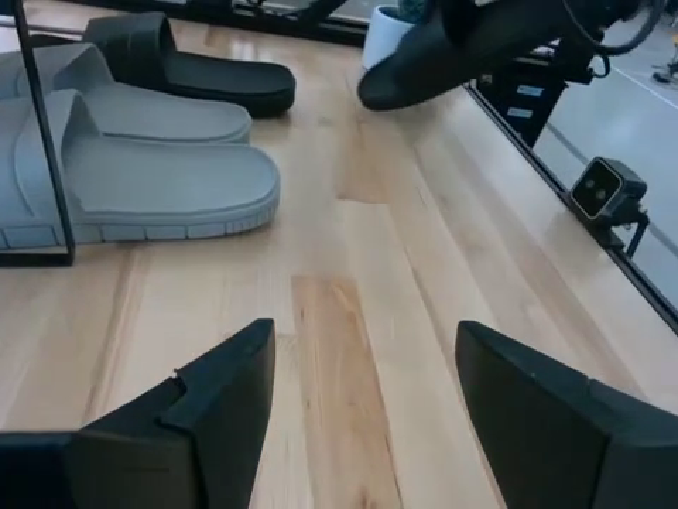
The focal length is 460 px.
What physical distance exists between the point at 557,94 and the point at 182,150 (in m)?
0.61

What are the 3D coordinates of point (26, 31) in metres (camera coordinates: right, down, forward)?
(-0.137, -0.097, 0.195)

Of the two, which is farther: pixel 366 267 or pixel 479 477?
pixel 366 267

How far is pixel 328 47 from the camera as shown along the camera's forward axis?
2.073ft

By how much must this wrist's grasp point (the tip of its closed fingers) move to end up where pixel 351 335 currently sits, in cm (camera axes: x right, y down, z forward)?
(-0.1, 2.3, 13.4)

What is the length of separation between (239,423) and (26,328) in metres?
0.19

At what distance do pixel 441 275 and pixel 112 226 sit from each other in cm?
20.2

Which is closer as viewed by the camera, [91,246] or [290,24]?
[91,246]

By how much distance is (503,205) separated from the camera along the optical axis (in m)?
0.36

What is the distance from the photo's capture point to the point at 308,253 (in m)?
0.28

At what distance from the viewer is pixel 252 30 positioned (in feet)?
2.11

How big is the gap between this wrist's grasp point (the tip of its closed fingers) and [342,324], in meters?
0.14

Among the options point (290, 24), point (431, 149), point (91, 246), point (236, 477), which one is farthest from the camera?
point (290, 24)

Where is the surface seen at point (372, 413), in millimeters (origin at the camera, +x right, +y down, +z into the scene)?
(15, 75, 214)

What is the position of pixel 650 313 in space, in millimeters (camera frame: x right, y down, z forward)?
(210, 40, 312)

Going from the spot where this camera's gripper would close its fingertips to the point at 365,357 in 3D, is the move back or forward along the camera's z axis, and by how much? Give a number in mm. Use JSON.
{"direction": "forward", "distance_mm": 126}

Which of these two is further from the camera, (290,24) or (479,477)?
(290,24)

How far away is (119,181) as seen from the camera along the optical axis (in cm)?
29.4

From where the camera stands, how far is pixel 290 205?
0.32m

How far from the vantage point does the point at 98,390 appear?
0.653 ft

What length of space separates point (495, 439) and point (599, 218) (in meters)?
0.34

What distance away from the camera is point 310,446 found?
19.8 cm

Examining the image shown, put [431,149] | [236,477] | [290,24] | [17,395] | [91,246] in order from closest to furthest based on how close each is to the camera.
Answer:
1. [236,477]
2. [17,395]
3. [91,246]
4. [431,149]
5. [290,24]

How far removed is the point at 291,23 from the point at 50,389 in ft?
1.95

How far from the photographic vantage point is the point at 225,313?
0.787 feet

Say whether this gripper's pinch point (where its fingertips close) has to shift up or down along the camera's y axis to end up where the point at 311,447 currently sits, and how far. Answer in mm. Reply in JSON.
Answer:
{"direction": "down", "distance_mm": 64}

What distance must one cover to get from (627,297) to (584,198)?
100 millimetres
